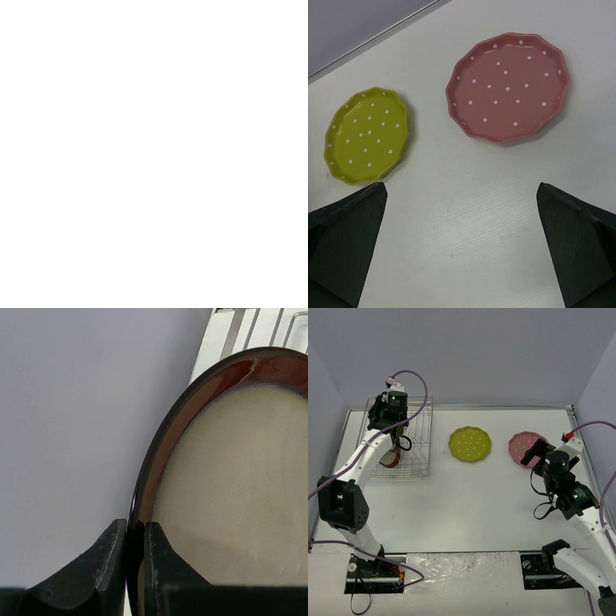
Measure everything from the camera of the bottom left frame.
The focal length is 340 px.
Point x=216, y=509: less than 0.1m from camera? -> No
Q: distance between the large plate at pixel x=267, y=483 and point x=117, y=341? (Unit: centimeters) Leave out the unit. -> 31.6
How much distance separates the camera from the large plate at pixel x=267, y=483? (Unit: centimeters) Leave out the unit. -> 19.0
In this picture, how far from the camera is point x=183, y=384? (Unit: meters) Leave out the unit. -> 0.535
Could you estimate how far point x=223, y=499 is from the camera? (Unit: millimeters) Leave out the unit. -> 174
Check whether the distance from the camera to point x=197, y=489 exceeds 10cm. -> Yes
